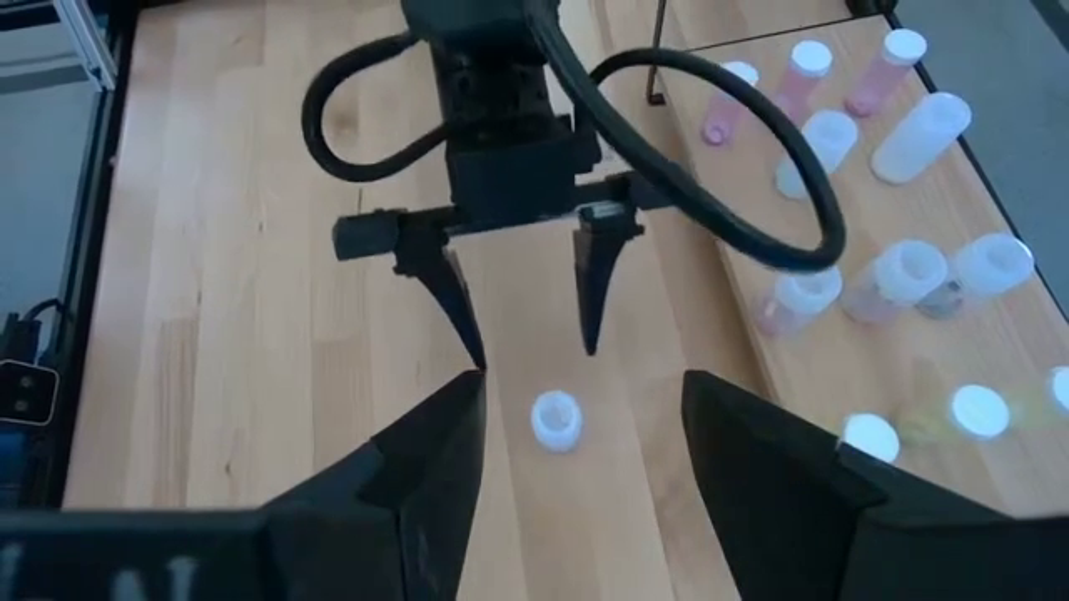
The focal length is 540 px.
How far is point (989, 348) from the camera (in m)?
0.344
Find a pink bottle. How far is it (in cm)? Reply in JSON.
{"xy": [904, 42], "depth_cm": 36.6}
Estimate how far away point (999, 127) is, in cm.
147.2
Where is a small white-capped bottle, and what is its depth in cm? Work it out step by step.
Position in the image: (993, 266)
Endpoints: (960, 251), (983, 297)
Apparent size = sqrt((983 - 960)**2 + (297 - 251)**2) = 51 px
Real size ~ 3.0 cm
Distance = focal length * real size / apparent size = 540 * 3.0 / 51 = 31.8 cm
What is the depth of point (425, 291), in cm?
44.0
